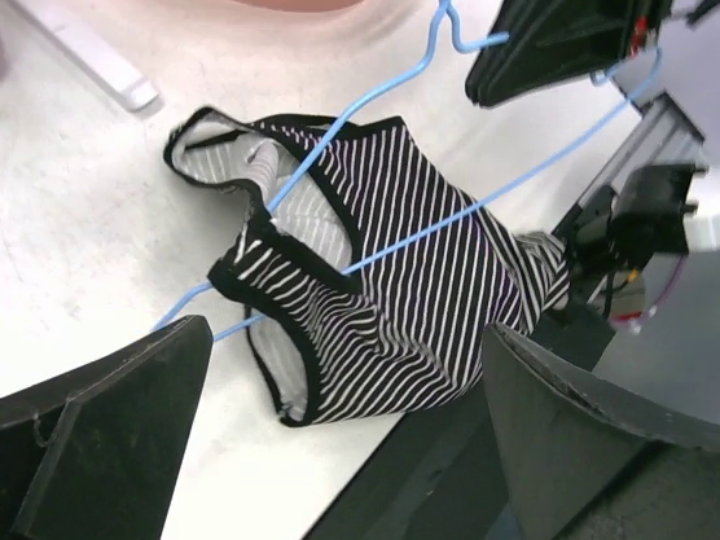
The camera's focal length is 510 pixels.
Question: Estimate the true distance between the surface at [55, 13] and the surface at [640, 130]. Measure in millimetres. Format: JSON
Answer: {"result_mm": 697}

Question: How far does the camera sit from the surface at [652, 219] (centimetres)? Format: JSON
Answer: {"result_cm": 46.4}

